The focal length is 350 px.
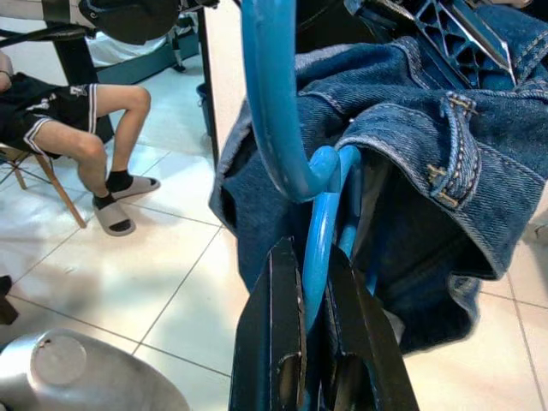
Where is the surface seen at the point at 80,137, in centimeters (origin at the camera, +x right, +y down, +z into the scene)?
(-58.4, -19.0, 104.1)

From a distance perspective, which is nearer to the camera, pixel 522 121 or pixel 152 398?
pixel 522 121

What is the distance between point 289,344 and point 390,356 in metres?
0.020

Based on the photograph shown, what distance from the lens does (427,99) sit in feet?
0.416

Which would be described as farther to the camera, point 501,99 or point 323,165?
point 501,99

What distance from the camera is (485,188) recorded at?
4.59 inches

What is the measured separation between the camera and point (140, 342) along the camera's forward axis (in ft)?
3.148

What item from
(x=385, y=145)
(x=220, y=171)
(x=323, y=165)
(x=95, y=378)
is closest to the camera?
(x=323, y=165)

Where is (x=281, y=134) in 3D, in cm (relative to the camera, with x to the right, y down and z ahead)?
(0.1, -1.2, 6.2)

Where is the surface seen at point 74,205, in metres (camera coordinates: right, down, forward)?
(-0.794, 0.023, 1.378)

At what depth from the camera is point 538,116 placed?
133 mm

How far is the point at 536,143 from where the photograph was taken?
0.134 m

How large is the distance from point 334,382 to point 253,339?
0.018 metres

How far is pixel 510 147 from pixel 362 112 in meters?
0.059

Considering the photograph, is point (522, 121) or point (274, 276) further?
point (522, 121)

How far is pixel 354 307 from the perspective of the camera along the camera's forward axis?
74 millimetres

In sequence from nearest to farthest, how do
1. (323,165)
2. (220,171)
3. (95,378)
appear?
(323,165) < (220,171) < (95,378)

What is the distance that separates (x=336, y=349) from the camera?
0.220 ft

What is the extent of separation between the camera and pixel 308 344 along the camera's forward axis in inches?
2.95

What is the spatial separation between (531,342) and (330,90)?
1.157 meters

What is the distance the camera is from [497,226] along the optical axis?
12.1 cm

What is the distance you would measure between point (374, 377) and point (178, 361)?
3.281 feet

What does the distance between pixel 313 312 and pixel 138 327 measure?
3.433ft
